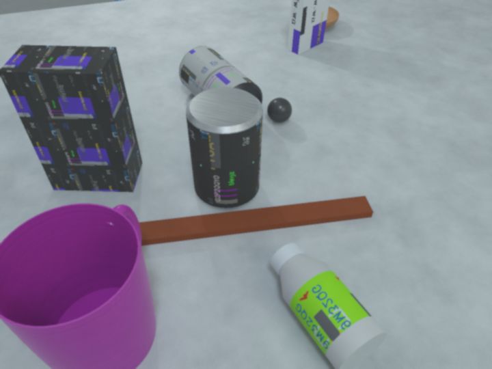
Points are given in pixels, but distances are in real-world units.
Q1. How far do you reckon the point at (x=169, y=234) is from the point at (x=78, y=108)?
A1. around 14.6 cm

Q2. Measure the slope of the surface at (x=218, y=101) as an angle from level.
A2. around 0°

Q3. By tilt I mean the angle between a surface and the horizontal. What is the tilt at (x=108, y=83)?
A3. around 90°

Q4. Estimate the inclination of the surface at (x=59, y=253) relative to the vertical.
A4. around 2°

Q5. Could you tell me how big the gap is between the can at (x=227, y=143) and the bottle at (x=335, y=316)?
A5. around 8.6 cm

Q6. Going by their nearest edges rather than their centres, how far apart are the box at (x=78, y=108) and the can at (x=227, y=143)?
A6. around 6.7 cm

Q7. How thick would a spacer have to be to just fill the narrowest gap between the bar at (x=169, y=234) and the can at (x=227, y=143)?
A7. around 0.8 cm

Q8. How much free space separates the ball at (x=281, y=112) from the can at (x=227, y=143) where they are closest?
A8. around 9.1 cm

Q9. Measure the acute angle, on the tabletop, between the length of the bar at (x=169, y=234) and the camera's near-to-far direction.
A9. around 80°

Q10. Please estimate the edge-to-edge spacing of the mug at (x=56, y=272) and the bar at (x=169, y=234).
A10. around 3.3 cm

